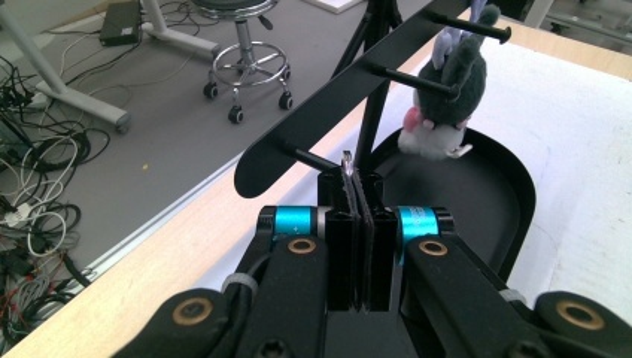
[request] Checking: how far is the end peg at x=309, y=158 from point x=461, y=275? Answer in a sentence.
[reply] Measured point to point, the end peg at x=309, y=158 and point x=461, y=275 are 7.3 cm apart.
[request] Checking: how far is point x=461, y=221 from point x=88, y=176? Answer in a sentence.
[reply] Measured point to point, point x=461, y=221 and point x=88, y=176 are 133.4 cm apart.
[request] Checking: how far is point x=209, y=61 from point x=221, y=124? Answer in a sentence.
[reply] Measured point to point, point x=209, y=61 and point x=221, y=124 are 48.4 cm apart.
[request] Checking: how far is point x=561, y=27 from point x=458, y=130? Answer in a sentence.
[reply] Measured point to point, point x=561, y=27 and point x=458, y=130 are 216.7 cm apart.
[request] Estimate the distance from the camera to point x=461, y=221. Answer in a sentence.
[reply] As far as I can tell, point x=461, y=221 is 31.4 cm from the camera.
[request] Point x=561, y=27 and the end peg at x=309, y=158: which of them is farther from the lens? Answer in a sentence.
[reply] Given point x=561, y=27 and the end peg at x=309, y=158, the farther one from the lens is point x=561, y=27.
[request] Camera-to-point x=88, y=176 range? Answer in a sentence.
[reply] From the lens, point x=88, y=176 is about 120.3 cm away.
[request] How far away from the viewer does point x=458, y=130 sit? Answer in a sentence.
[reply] Looking through the camera, point x=458, y=130 is about 28.5 cm away.
